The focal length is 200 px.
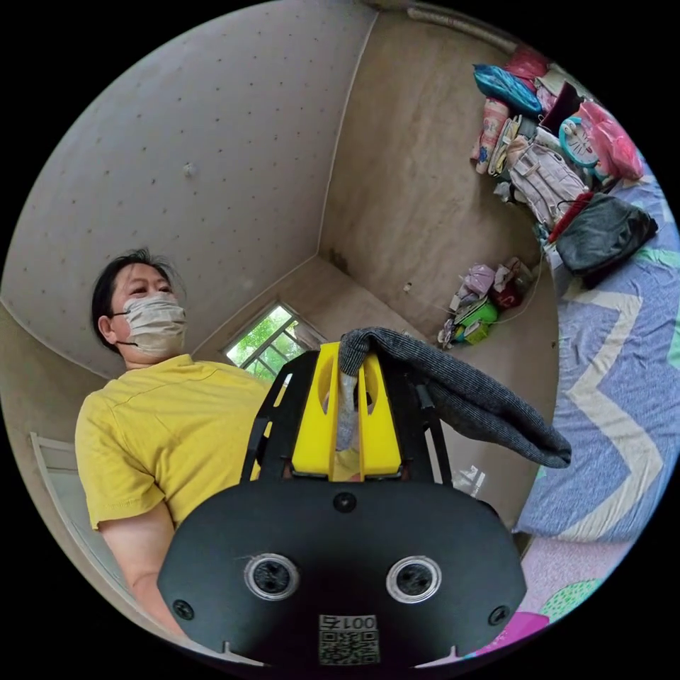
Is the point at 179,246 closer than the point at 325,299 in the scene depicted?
Yes

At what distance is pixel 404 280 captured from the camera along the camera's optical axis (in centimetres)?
256.9

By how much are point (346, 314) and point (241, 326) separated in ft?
5.186

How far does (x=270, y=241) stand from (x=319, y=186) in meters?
0.888

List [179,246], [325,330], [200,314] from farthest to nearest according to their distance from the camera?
1. [325,330]
2. [200,314]
3. [179,246]

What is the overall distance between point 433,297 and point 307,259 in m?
2.029

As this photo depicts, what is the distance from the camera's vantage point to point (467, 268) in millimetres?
1870

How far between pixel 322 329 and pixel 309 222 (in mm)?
1507

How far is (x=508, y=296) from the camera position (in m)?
1.391

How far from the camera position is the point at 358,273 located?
2.948 m

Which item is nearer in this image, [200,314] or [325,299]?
[200,314]

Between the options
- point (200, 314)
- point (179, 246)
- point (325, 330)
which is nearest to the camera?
point (179, 246)

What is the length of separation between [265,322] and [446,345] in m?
2.710

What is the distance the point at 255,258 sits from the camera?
211.3cm

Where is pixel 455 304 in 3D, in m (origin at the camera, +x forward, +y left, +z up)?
(2.199, -1.370, 0.524)

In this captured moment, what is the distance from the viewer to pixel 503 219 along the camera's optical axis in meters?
1.221

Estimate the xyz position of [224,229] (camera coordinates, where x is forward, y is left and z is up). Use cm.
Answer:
(146.1, 108.5, 108.6)

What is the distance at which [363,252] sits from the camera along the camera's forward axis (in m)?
2.589

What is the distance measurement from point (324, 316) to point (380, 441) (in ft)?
9.683

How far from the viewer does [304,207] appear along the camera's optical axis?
2040 millimetres

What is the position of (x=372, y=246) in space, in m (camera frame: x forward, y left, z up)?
(2.424, -0.380, 1.333)

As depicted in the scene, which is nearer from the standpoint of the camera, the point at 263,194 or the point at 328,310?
the point at 263,194

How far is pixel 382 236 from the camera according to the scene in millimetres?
2232
